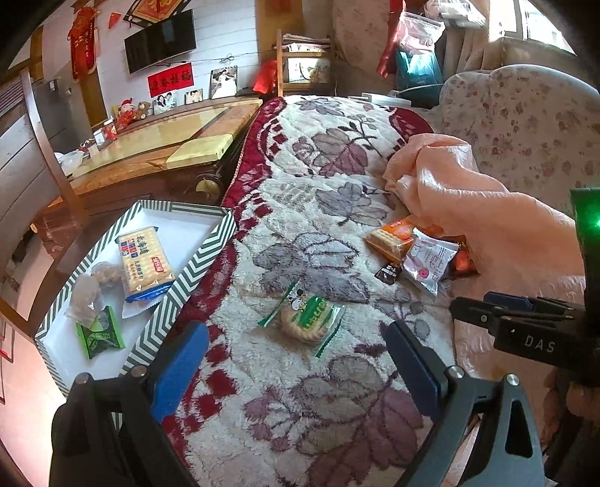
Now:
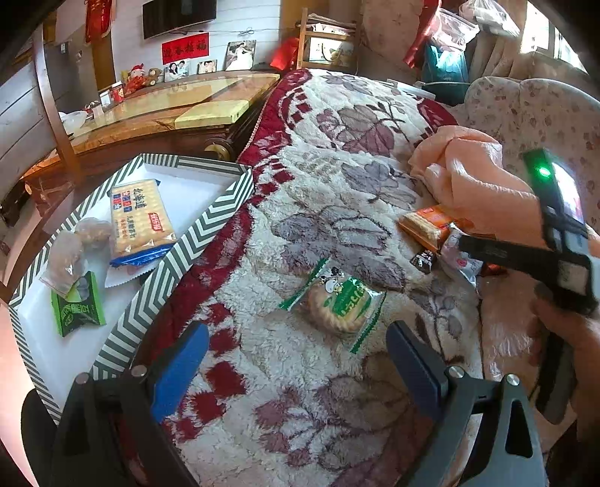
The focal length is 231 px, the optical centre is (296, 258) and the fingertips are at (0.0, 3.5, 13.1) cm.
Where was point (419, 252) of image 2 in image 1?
[385, 266]
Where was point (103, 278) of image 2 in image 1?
[119, 311]
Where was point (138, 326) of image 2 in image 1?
[152, 346]
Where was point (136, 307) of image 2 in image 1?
[149, 332]
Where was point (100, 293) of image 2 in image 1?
[118, 322]
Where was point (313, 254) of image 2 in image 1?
[286, 279]
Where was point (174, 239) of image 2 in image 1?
[173, 278]
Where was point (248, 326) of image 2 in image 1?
[237, 341]
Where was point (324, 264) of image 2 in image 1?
[294, 286]
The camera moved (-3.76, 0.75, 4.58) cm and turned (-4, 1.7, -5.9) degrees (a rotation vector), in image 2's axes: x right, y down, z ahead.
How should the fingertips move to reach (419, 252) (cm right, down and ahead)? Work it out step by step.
In image 1: (385, 266)
Lens distortion: too large to triangulate
Estimated depth ≈ 24.1 cm
Right of the camera ≈ 14.3 cm
Down from the camera ≈ -0.7 cm
From the fingertips = (right, down, depth) − fingertips = (14.3, -0.7, 24.1) − (0.0, 3.5, 13.1) = (14.3, -4.2, 11.0) cm
Between the fingers? no
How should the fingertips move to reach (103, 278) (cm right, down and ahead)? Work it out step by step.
In image 1: (119, 311)
Lens distortion: too large to triangulate
Estimated depth ≈ 18.4 cm
Right of the camera ≈ -20.9 cm
Down from the camera ≈ 2.2 cm
From the fingertips = (right, down, depth) − fingertips = (-20.9, 2.2, 18.4) − (0.0, 3.5, 13.1) = (-20.9, -1.3, 5.3) cm
Between the fingers? no
